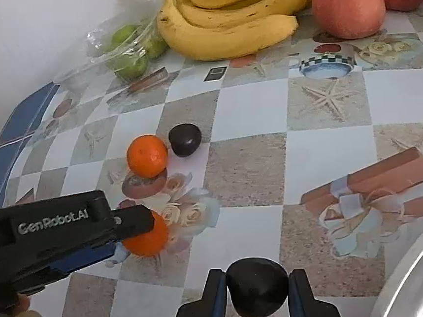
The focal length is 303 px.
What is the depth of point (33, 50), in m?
0.447
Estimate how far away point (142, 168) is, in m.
0.241
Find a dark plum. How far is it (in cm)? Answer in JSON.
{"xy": [258, 290], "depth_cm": 11.4}
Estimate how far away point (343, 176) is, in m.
0.199
